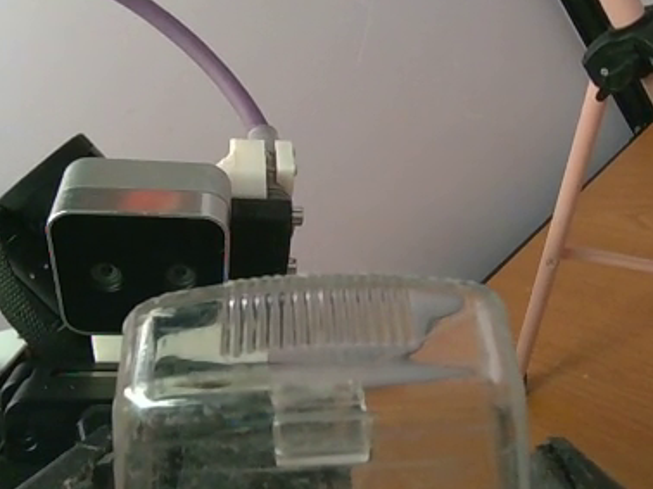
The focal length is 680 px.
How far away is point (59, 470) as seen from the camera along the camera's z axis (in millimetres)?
76

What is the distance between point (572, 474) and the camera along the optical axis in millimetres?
84

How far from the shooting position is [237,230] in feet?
0.564

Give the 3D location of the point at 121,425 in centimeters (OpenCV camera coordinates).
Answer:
(-2.3, 2.0, 7.5)

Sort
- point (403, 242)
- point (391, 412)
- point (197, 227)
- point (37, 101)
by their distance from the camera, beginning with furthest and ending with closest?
point (403, 242) > point (37, 101) > point (197, 227) > point (391, 412)

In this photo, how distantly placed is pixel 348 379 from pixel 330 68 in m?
0.727

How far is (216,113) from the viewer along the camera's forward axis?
72.7 centimetres

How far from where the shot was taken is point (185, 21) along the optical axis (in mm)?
707

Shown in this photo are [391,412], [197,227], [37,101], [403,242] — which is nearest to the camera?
[391,412]

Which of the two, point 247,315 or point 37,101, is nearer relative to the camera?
point 247,315

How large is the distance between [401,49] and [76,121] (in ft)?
1.235

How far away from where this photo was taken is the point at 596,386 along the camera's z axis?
556 millimetres

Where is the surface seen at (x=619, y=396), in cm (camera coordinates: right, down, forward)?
(23.1, 12.0, 53.5)

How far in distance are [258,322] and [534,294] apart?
0.483 meters

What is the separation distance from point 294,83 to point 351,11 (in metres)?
0.108

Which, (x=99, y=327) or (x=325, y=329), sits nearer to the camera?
(x=325, y=329)

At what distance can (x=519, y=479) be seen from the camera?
7.9cm

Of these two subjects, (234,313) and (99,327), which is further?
(99,327)

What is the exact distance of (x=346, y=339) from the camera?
77 millimetres

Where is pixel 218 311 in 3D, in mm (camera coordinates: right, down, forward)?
(-13, 8, 79)

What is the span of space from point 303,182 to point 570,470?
0.701m

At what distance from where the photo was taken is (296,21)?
29.44 inches
